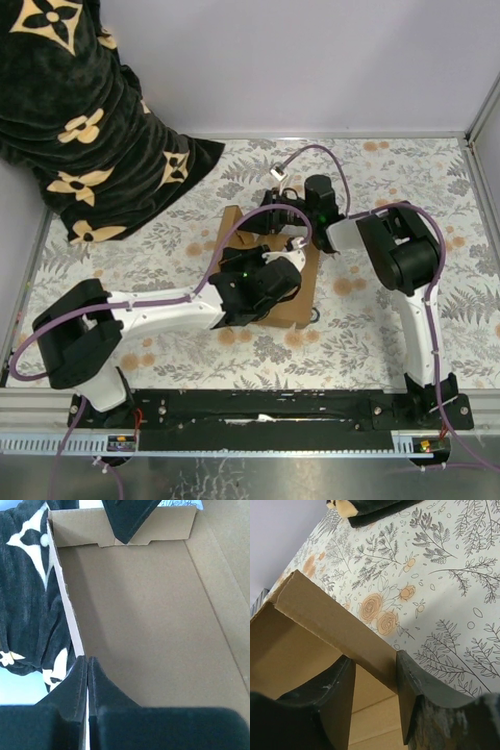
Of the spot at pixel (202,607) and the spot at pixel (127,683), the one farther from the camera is the spot at pixel (202,607).
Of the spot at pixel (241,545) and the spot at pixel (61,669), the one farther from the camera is the spot at pixel (61,669).
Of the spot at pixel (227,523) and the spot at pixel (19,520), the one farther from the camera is the spot at pixel (19,520).
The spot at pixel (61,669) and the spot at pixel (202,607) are 13.2 inches apart.
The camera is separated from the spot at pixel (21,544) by 15.7 inches.
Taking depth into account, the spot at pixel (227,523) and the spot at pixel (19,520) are 13.6 inches apart.
